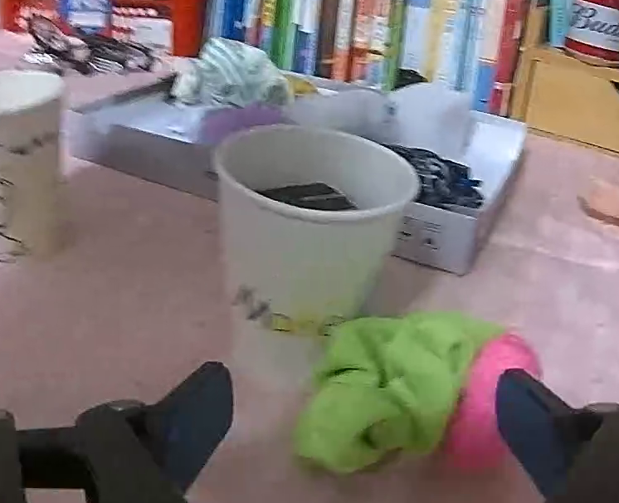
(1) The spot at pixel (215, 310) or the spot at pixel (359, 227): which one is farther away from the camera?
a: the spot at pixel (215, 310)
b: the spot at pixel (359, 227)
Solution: a
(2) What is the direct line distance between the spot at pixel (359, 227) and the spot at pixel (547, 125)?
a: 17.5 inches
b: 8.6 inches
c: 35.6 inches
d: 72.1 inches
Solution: a
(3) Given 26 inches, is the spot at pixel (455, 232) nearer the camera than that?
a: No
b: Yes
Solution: b
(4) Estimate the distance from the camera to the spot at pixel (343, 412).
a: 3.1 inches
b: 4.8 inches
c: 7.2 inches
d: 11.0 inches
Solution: c
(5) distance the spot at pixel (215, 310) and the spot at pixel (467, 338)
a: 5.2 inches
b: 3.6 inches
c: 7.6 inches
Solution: a
